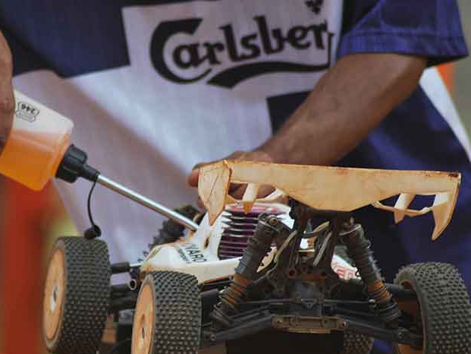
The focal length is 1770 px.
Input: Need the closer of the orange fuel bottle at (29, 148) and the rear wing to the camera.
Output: the rear wing
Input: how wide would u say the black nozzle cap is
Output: 3 centimeters
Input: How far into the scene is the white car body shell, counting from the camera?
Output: 141 centimeters
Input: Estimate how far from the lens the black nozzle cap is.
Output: 152 centimeters
